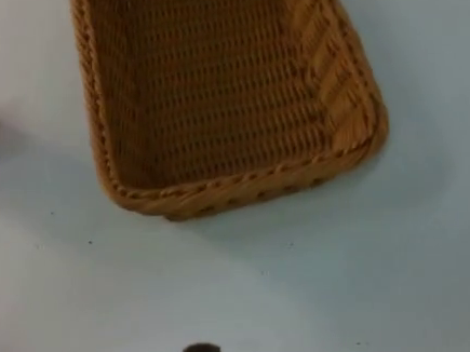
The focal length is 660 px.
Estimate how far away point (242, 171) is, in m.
0.485
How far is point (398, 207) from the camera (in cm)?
47.5
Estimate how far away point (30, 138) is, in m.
0.530
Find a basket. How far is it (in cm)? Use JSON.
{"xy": [231, 91], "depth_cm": 52.5}
